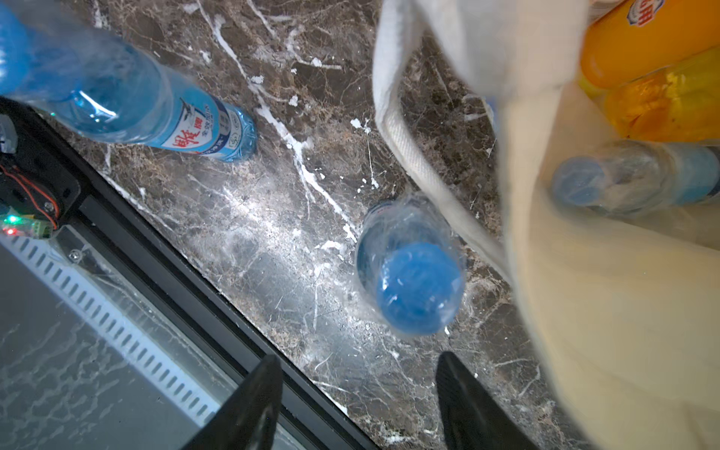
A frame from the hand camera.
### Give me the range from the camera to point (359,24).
Around 23.3 centimetres

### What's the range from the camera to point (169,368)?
Around 28.1 centimetres

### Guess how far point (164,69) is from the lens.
Around 14.4 centimetres

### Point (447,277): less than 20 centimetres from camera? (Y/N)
Y

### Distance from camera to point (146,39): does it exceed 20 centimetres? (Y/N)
Y

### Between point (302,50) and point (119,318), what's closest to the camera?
Point (302,50)

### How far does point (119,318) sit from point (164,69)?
Around 27.0 centimetres

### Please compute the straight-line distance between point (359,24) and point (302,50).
Around 5.8 centimetres

